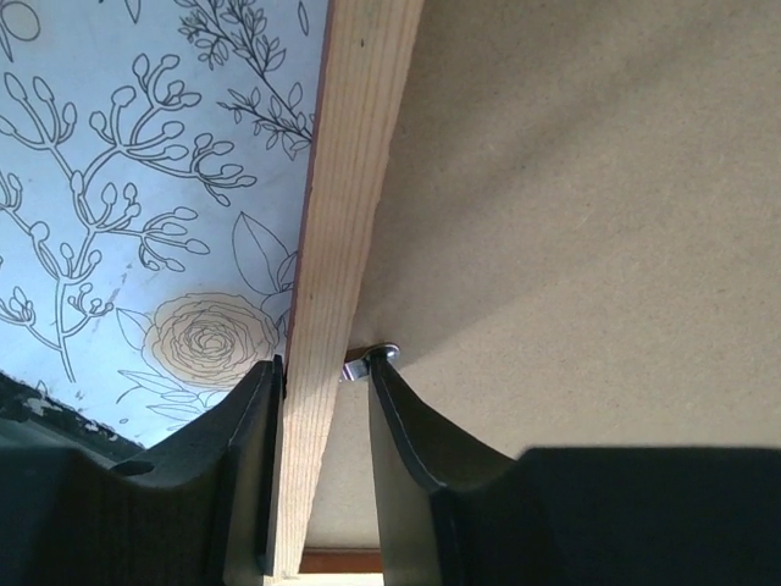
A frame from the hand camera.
Prompt: How far must the arm move sideways so the gripper is aligned with the small metal clip? (Unit: cm)
Response: right 1.7

